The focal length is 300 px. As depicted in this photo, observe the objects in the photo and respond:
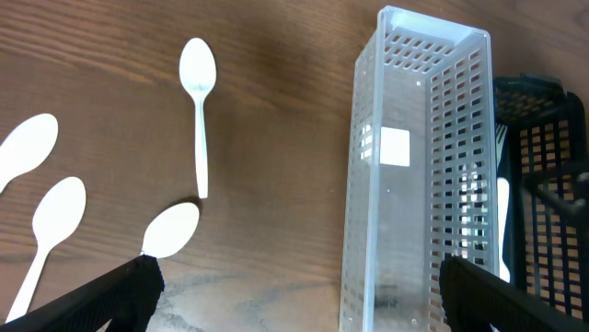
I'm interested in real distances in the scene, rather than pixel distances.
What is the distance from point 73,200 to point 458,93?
0.417 metres

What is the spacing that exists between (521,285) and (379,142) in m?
0.279

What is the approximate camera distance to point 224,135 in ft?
1.064

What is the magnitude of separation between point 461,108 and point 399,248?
0.174m

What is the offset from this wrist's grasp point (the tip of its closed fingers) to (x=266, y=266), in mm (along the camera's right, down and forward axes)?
(-31, 71, 217)

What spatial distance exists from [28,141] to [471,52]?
1.499 ft

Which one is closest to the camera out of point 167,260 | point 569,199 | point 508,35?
point 167,260

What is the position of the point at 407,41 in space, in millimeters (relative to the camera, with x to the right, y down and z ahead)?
(124, -141, 334)

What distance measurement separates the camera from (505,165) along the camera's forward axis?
38.9 cm

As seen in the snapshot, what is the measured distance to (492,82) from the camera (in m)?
0.318

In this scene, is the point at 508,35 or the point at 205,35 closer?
the point at 205,35

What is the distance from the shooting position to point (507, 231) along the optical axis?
375mm

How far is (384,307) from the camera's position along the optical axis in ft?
1.093

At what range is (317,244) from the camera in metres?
0.329

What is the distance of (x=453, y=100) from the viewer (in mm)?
344

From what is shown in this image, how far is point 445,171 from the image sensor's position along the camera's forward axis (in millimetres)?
345

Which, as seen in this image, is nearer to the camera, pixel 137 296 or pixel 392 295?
pixel 137 296

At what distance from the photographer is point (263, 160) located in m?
0.330

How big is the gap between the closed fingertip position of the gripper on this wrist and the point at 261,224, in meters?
0.228

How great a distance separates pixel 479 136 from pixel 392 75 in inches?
5.16

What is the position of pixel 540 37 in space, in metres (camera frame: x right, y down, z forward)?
(0.379, -0.200, 0.460)

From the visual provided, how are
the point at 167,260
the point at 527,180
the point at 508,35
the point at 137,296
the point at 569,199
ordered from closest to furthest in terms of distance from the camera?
the point at 137,296, the point at 167,260, the point at 569,199, the point at 527,180, the point at 508,35

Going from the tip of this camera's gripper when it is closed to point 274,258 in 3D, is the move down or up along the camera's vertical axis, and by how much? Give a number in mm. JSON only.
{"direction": "down", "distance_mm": 64}

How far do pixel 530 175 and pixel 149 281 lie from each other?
0.437 meters

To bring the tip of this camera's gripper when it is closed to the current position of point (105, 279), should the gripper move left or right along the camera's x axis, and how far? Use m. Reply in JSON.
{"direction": "left", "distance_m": 0.048}

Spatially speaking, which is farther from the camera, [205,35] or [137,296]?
[205,35]

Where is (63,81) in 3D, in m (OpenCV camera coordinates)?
(-0.233, -0.085, 0.296)
